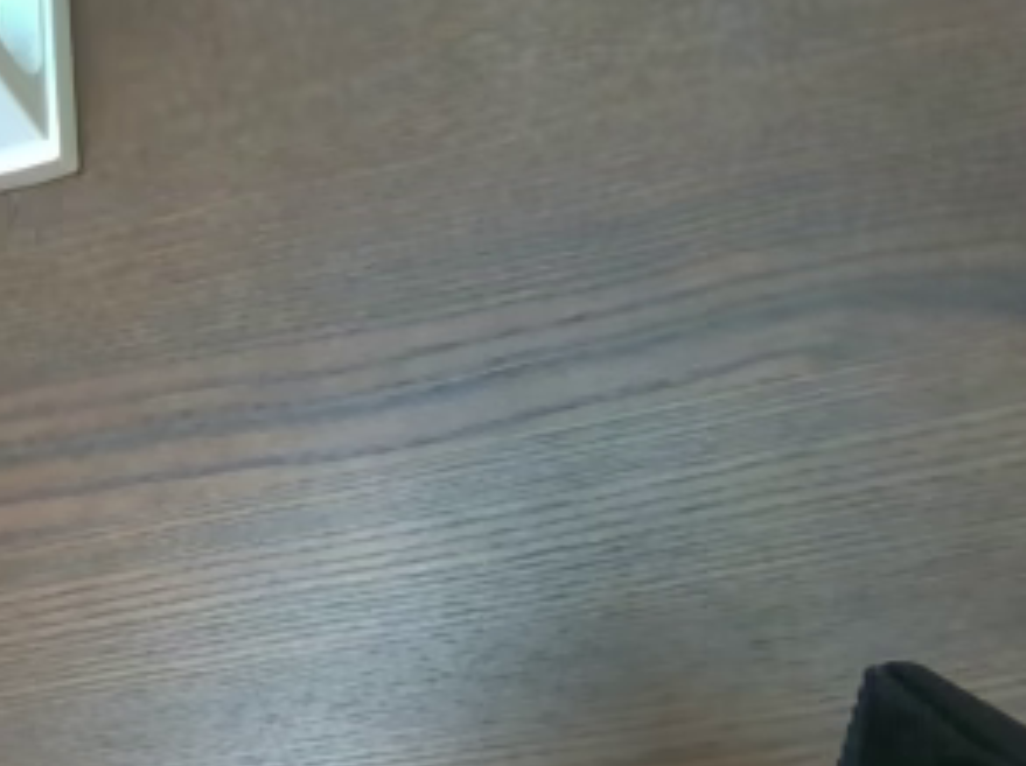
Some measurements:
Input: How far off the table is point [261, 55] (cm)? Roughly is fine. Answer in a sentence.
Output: Its height is 0 centimeters.
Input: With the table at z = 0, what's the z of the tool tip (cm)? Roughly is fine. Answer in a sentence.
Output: The tips are 15 centimeters up.
